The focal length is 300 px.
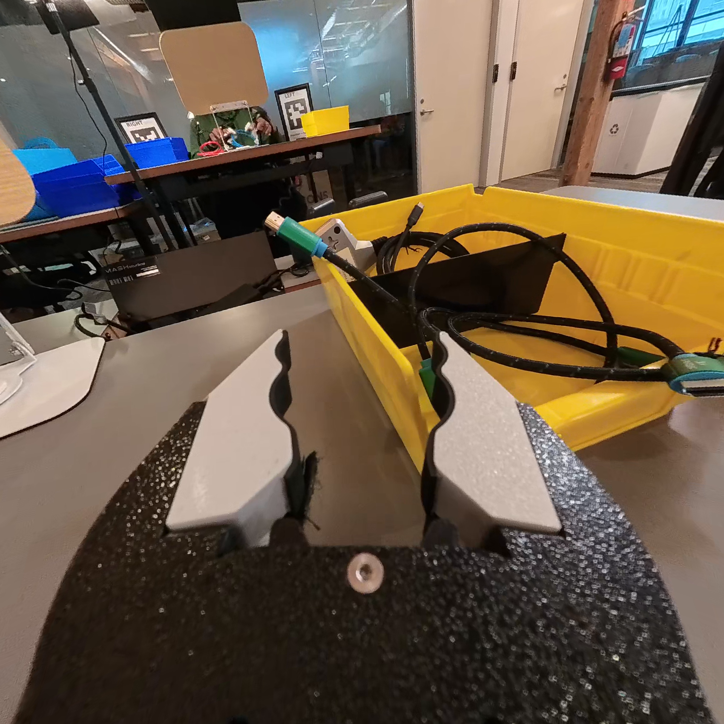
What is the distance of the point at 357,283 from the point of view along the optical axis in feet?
0.77

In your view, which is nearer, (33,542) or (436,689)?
(436,689)

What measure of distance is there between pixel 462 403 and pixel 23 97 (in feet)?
13.96

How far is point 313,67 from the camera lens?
9.660 ft

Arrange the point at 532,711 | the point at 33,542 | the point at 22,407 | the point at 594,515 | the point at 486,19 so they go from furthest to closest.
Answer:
the point at 486,19
the point at 22,407
the point at 33,542
the point at 594,515
the point at 532,711

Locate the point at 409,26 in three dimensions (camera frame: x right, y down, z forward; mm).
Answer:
(471, -3318, 3001)

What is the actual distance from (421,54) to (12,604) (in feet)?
14.84

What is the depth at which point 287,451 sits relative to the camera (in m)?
0.07

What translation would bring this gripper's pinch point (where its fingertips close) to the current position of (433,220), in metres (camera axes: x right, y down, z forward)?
(0.086, -0.154, 0.212)

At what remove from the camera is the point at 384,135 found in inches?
136.69

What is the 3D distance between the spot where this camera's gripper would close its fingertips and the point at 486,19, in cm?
485.3

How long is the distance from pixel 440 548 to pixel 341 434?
0.567 feet

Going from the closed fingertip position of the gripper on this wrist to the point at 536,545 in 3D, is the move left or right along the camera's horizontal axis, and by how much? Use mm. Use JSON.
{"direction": "right", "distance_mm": 33}

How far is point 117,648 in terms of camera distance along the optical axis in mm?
43

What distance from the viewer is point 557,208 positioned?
0.26 meters

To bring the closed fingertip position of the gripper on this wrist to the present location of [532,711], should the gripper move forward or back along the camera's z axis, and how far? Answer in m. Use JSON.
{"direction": "back", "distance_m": 0.115}

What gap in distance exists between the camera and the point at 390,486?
0.18 meters

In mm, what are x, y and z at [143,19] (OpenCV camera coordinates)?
(-1773, -2772, 2461)

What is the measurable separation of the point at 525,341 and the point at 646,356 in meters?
0.08

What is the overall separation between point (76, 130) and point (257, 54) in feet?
8.88

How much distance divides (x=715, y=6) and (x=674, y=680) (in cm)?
590.3

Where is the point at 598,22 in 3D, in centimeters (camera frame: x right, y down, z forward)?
(187.3, -268.6, 240.0)

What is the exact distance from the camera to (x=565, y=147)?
4335 millimetres

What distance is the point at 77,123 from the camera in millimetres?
2645

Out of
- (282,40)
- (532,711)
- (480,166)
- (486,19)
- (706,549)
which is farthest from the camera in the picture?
(480,166)

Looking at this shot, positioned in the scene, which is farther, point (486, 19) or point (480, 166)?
point (480, 166)
